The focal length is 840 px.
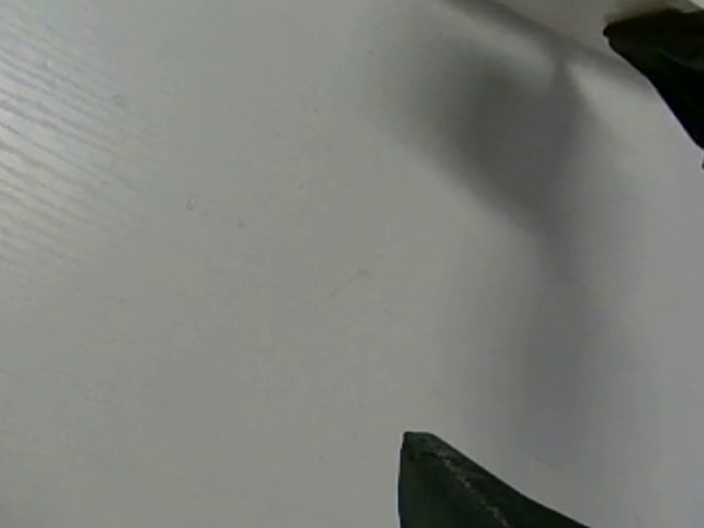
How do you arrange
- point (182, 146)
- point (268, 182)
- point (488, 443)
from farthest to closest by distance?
point (488, 443) > point (268, 182) > point (182, 146)

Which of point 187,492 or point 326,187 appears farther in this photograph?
point 326,187

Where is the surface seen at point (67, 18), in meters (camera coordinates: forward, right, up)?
(0.299, -0.102, 0.089)

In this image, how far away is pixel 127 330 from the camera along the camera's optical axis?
1.043 feet

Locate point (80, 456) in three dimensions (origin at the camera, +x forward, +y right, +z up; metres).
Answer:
(0.305, -0.103, -0.073)

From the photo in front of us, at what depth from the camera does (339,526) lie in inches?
15.73

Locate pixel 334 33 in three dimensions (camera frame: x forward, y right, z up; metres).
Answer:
(0.387, -0.009, 0.102)

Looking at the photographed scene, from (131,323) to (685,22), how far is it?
0.293 m

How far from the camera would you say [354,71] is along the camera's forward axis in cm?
39.6

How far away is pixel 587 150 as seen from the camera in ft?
1.724

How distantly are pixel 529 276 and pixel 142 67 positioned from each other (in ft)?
0.859

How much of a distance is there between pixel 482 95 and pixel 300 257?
0.478ft

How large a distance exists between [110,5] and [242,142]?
7.6 centimetres

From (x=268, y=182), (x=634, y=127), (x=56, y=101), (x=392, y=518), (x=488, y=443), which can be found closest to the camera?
(x=56, y=101)

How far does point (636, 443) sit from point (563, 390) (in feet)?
0.327

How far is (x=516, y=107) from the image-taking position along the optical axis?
18.84 inches

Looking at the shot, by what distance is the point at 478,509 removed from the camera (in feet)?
0.343

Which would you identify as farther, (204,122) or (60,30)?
(204,122)

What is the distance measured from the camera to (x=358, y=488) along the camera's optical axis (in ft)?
1.337

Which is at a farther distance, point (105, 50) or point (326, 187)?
point (326, 187)

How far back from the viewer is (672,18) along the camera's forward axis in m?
0.436

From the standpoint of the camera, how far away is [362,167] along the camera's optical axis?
0.402 metres

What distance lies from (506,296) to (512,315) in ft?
0.043
